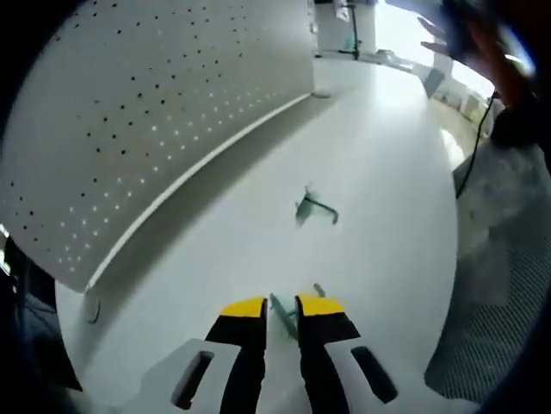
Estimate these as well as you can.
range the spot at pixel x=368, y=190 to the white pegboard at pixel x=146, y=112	29.4 centimetres
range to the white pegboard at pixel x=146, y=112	16.0 centimetres
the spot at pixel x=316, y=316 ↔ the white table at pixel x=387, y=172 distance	22.1 centimetres
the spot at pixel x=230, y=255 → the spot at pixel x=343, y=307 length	11.6 centimetres
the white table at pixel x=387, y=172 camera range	21.8 centimetres
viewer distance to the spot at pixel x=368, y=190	20.3 centimetres
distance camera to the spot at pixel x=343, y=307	13.0 centimetres
